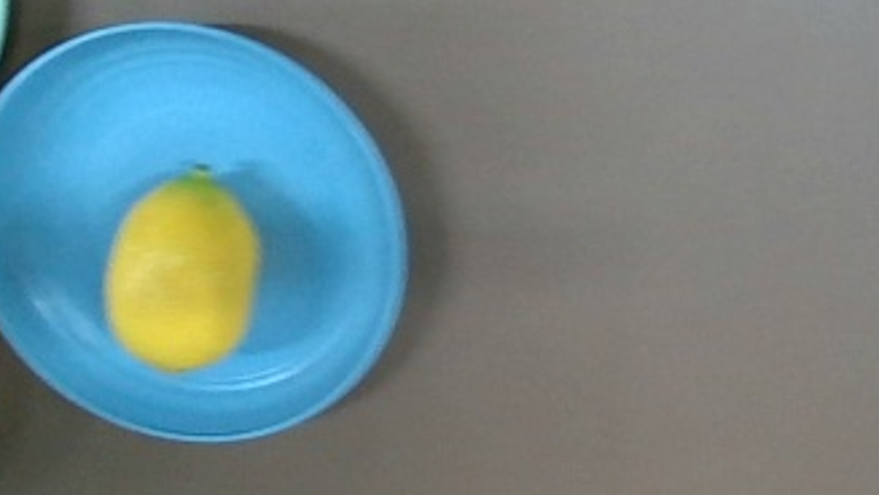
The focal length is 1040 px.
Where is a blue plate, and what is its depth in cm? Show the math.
Location: (313, 178)
Endpoints: (184, 25), (184, 439)
Size in pixels = 439 − 25 = 414 px
Physical size ≈ 19.5 cm
Distance = focal length × physical size / size in pixels = 1040 × 19.5 / 414 = 49.0 cm
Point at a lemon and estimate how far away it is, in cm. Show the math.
Location: (186, 273)
Endpoints: (182, 176), (182, 372)
Size in pixels = 372 − 176 = 196 px
Physical size ≈ 8.5 cm
Distance = focal length × physical size / size in pixels = 1040 × 8.5 / 196 = 45.1 cm
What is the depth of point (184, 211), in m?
0.435
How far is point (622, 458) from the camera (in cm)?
52.3
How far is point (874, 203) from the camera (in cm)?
48.0
